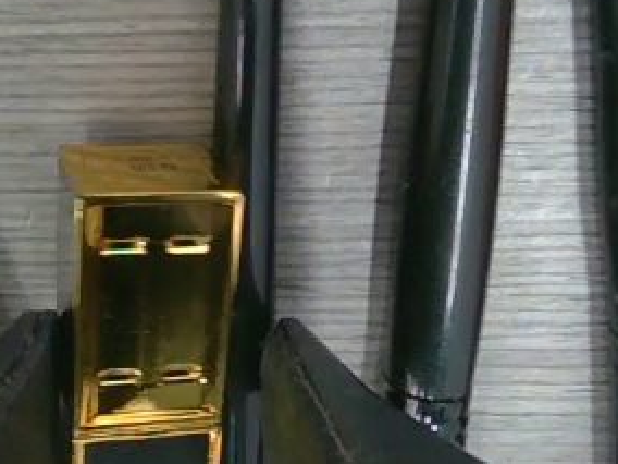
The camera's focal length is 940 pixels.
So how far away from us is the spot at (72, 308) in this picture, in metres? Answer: The depth is 0.133 meters.
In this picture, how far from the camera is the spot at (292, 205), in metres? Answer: Its depth is about 0.151 meters.
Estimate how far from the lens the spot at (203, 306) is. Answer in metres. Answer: Maybe 0.137 meters.
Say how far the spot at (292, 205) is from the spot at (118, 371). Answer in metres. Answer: It comes to 0.038 meters.
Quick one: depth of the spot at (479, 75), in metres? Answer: Approximately 0.135 meters.
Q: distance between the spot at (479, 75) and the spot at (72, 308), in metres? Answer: 0.066 meters
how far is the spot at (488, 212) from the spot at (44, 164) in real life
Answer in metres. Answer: It comes to 0.069 meters.
